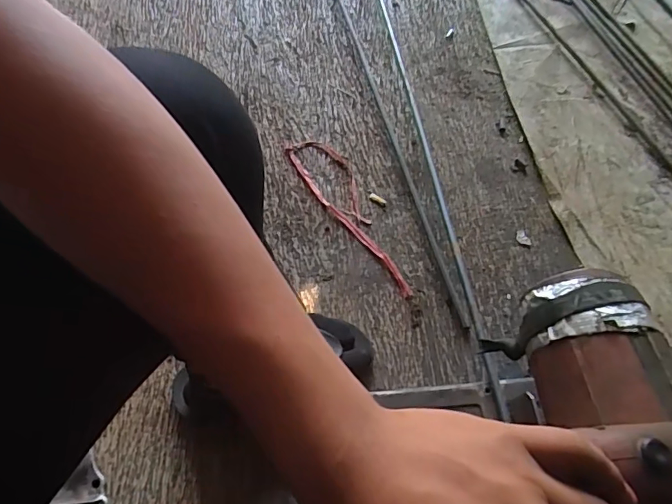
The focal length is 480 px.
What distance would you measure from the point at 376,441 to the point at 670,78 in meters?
1.161

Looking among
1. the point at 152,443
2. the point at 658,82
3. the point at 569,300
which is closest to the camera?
the point at 569,300

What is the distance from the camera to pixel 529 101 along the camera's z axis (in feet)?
3.182

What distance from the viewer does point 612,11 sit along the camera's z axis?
1.129 metres

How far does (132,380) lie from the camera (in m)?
0.380

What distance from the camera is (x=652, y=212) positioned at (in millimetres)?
841

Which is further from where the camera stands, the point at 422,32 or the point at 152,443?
the point at 422,32

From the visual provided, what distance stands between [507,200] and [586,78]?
0.394 meters

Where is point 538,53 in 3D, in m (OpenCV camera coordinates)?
(0.442, -0.433, 1.048)

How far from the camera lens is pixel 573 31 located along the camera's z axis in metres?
1.091

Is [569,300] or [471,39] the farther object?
[471,39]

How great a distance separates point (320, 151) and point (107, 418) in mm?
615

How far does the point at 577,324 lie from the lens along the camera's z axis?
14.87 inches

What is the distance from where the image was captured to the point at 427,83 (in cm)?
98.9

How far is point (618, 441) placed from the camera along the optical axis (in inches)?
8.83

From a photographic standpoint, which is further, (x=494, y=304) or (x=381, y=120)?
(x=381, y=120)

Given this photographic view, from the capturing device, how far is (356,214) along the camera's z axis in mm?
812

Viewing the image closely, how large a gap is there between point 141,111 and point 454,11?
110.1 cm

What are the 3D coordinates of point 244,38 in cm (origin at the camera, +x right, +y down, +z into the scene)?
(-19.3, -45.2, 101.3)

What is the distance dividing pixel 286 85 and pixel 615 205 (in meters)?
0.652

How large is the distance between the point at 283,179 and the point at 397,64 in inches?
15.08

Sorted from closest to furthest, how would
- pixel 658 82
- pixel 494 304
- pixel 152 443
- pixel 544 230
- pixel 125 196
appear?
pixel 125 196 < pixel 152 443 < pixel 494 304 < pixel 544 230 < pixel 658 82

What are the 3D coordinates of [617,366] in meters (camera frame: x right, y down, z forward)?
(0.207, 0.084, 0.352)
